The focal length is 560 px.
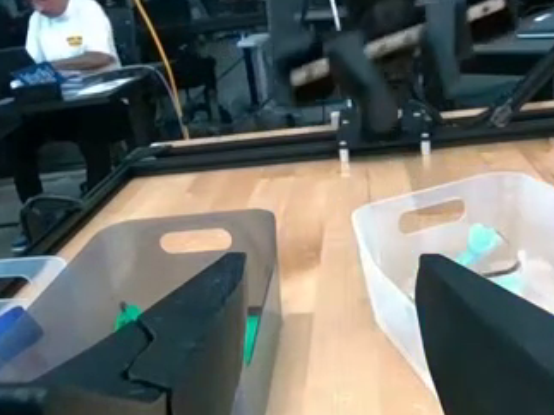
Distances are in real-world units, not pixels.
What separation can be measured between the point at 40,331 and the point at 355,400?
0.654 feet

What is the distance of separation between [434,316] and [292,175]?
0.641m

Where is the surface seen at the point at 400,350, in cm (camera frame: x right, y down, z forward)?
(8.5, 9.7, 38.4)

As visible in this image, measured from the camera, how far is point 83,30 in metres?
2.278

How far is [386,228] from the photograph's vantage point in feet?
1.342

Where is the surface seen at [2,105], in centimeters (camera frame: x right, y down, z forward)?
(-101.4, -37.9, 203.3)

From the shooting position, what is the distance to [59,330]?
1.190 feet

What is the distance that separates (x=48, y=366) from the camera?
1.143 ft

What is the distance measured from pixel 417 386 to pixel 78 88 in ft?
6.675

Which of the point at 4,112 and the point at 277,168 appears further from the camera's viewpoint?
the point at 4,112

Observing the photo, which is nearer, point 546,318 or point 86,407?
point 86,407

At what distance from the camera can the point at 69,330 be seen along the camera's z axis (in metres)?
0.375

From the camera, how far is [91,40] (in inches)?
90.33

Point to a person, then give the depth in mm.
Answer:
(60, 23), 2249 mm

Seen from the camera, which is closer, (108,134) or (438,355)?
(438,355)

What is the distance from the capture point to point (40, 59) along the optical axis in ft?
7.458

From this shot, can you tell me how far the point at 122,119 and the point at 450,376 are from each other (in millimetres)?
2303

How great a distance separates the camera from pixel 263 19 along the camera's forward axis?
3.404 m
